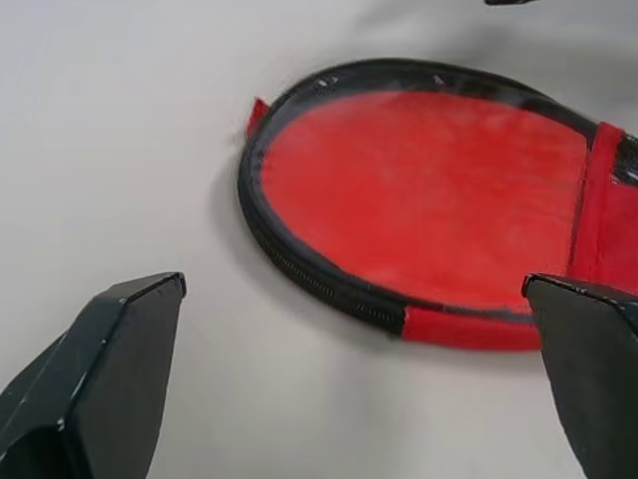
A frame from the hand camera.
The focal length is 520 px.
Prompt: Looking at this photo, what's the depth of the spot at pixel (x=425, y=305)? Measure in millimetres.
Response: Around 182 mm

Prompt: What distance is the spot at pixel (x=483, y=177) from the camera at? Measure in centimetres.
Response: Around 24.4 cm

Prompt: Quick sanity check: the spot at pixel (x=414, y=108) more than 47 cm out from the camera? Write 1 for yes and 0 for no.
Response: 0

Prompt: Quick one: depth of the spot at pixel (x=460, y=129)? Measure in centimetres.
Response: Around 26.9 cm

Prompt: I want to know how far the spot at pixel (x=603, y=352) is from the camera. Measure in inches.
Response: Around 3.0 in

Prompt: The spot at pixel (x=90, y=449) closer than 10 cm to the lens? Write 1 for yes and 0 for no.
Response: 1

